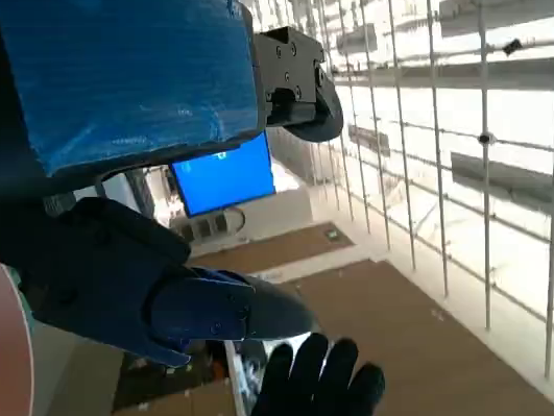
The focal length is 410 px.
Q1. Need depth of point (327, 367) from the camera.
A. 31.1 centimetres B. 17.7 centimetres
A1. A.

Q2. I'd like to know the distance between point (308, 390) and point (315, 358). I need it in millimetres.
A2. 24 millimetres

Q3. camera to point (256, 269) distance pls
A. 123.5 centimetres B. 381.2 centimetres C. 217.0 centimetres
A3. B.

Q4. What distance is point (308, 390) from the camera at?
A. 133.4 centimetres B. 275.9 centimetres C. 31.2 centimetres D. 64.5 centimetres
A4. C.

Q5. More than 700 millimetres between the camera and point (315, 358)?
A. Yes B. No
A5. B.

